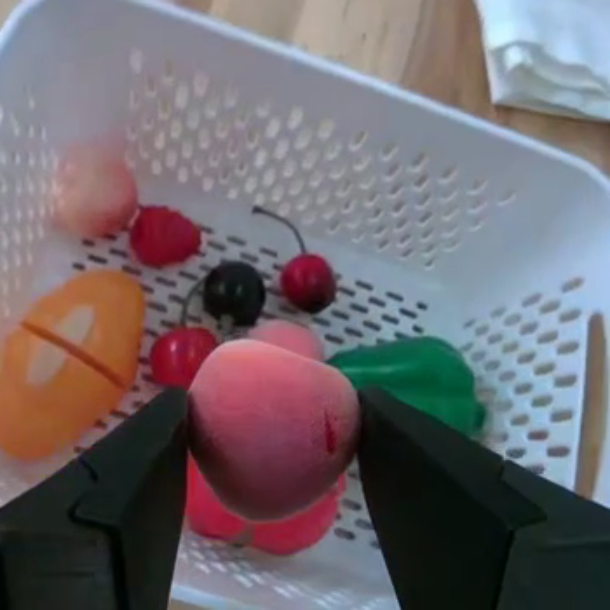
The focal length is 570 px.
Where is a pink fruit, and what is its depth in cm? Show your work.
Position in the image: (272, 427)
Endpoints: (238, 513), (296, 353)
Span in the image = √((296 − 238)² + (513 − 353)²) = 170 px
Real span ≈ 3.1 cm
Distance = focal length × real span / span in the image = 570 × 3.1 / 170 = 10.4 cm
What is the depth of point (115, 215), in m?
0.21
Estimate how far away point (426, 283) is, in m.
0.24
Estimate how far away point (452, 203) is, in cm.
20.0
